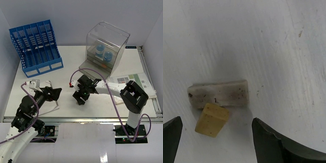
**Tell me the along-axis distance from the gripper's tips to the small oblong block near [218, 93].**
About 1.5 cm.

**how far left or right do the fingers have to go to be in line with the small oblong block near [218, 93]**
Right: 0.2 cm.

